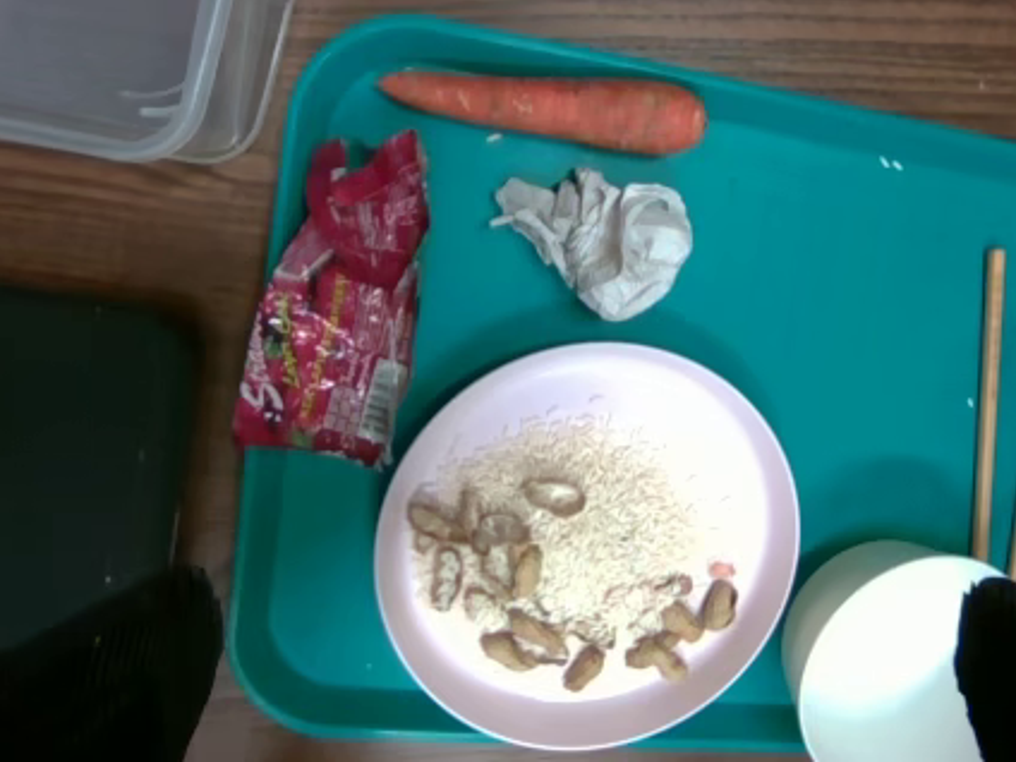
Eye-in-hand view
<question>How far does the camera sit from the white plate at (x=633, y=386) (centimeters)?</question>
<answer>It's roughly 33.9 cm from the lens.</answer>
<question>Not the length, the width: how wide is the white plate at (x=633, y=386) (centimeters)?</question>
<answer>It's about 18.6 cm across.</answer>
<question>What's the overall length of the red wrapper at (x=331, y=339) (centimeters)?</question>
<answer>I'd put the red wrapper at (x=331, y=339) at 11.4 cm.</answer>
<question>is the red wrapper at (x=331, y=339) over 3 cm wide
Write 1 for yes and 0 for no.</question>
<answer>1</answer>
